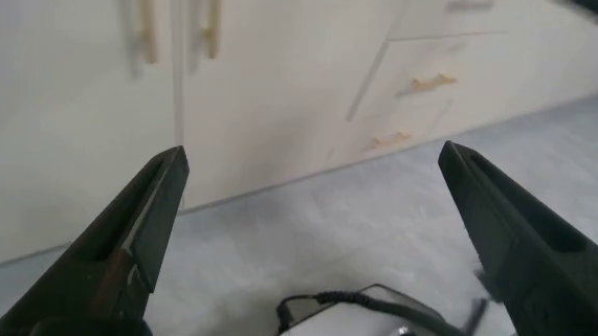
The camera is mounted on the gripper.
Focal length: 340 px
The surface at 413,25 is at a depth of 25 inches.
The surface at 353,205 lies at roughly 42 inches from the camera.
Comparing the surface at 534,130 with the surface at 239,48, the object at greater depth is the surface at 534,130.
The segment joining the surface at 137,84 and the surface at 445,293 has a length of 37 inches.
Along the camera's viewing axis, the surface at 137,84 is 18 inches out.
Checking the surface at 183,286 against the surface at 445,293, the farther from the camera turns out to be the surface at 445,293.
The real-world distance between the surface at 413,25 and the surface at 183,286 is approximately 29 inches.
